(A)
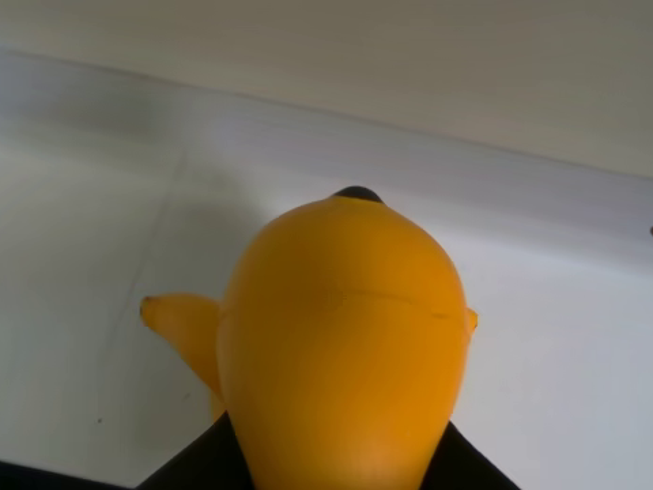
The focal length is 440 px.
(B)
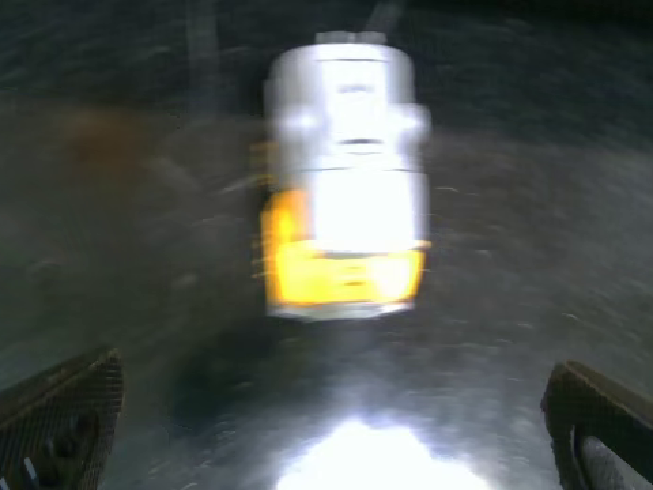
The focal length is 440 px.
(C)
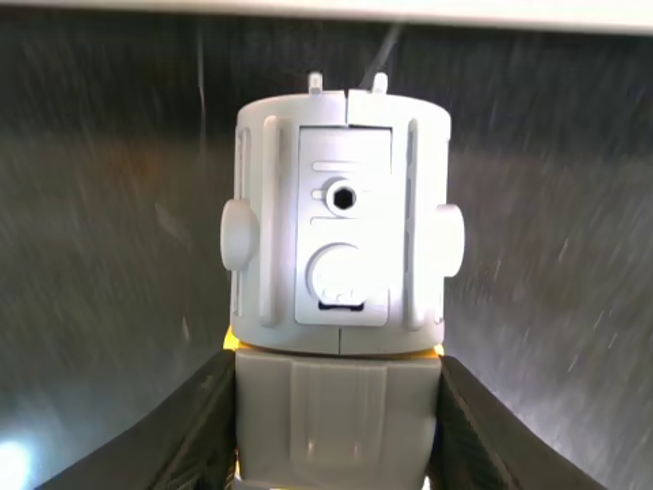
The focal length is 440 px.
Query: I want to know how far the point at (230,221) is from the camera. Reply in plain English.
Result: 9.0 centimetres, roughly.
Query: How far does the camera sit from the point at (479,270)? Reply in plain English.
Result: The depth is 23.5 centimetres.
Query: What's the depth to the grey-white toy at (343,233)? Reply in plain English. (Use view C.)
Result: 8.6 centimetres or so.
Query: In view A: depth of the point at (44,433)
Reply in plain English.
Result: About 16.2 centimetres from the camera.
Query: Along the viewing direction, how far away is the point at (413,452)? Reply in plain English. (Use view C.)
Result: Its depth is about 8.6 centimetres.
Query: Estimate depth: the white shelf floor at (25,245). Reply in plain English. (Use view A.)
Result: 19.5 centimetres.
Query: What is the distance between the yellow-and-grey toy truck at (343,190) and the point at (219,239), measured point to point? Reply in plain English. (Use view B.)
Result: Straight line: 8.2 centimetres.
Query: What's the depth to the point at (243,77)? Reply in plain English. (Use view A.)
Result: Roughly 24.1 centimetres.
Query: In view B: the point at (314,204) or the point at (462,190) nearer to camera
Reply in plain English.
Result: The point at (314,204) is closer.
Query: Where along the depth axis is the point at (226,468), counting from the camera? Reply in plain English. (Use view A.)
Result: Around 6.1 centimetres.
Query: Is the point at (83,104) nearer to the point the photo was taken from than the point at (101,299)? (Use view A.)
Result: No.
